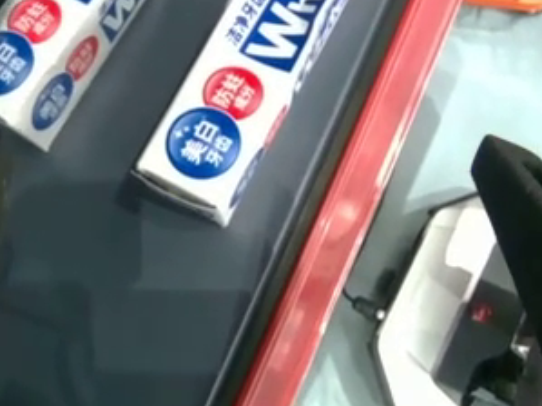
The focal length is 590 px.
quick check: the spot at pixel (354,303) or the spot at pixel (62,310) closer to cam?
spot at pixel (62,310)
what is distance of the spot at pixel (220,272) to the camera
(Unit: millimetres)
265
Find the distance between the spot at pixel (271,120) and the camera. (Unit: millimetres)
236
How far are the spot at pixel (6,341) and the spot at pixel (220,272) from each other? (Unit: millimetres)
100
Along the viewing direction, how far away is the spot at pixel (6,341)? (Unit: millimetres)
254
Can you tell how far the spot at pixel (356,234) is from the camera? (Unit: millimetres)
280
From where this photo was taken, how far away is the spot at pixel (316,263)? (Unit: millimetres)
273
